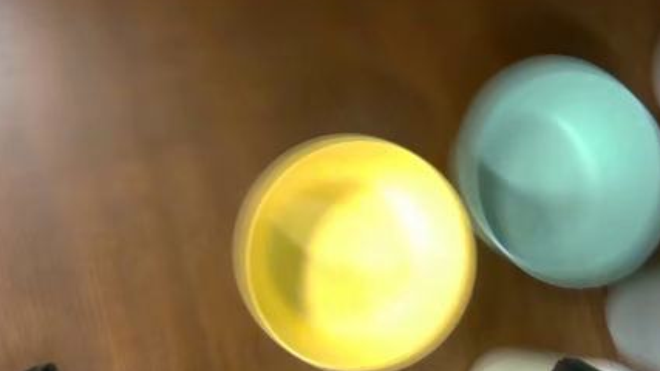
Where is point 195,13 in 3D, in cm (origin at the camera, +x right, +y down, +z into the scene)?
(-8.2, -10.4, 30.6)

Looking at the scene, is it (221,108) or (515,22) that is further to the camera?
(515,22)

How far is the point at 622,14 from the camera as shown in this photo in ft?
1.163

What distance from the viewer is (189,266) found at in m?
0.288

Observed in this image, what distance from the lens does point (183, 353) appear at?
282 mm

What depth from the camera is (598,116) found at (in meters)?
0.316

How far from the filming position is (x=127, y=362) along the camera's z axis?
27.6 cm

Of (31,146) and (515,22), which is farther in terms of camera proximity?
(515,22)

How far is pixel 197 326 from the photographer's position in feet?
0.934

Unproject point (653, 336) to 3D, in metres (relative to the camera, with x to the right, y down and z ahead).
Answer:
(0.178, 0.083, 0.276)

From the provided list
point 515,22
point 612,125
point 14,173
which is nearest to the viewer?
point 14,173

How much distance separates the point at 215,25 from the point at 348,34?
8.2cm

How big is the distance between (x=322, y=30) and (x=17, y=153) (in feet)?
0.635

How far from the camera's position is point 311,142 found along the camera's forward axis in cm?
30.8

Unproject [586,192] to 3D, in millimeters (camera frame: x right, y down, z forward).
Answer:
(165, 5, 328)

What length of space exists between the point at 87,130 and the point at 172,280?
10.0cm

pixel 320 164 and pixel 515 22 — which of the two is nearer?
pixel 320 164

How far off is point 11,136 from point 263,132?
14.4 centimetres

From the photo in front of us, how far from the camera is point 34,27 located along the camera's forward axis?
28.9cm

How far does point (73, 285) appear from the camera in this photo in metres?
0.276

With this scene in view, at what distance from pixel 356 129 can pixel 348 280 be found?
9.3 centimetres

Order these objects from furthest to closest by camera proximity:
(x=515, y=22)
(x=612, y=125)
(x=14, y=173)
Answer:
(x=515, y=22)
(x=612, y=125)
(x=14, y=173)

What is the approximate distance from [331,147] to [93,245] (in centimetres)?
14.7
